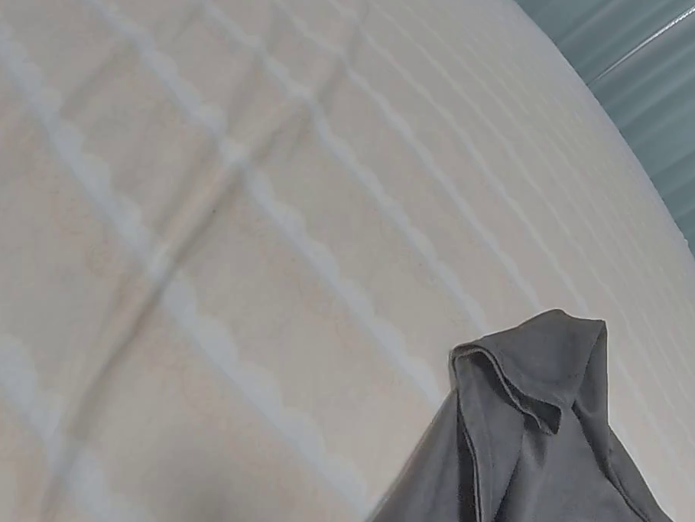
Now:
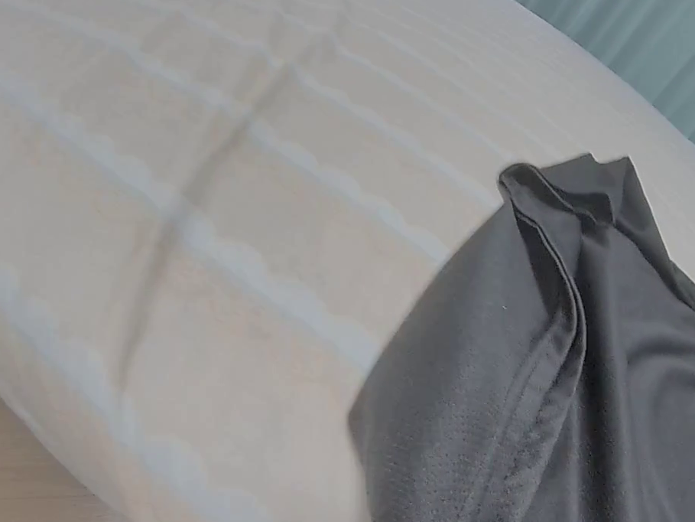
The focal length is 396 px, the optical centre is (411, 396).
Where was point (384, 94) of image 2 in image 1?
[351, 214]
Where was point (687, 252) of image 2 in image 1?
[635, 406]
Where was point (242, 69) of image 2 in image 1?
[180, 164]
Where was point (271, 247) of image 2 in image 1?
[168, 500]
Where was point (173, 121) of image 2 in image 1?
[73, 268]
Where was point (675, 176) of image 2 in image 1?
[652, 291]
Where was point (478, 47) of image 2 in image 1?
[489, 119]
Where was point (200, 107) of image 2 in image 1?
[110, 242]
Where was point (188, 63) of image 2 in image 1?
[114, 147]
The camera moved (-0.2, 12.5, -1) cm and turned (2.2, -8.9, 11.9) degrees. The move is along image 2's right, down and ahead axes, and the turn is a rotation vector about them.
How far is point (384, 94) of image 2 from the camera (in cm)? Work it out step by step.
Same point in image 1: (351, 214)
Lens distortion: too large to triangulate
Depth: about 24.7 cm
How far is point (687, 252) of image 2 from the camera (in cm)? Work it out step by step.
Same point in image 1: (635, 406)
Lens distortion: too large to triangulate
Depth: about 36.5 cm
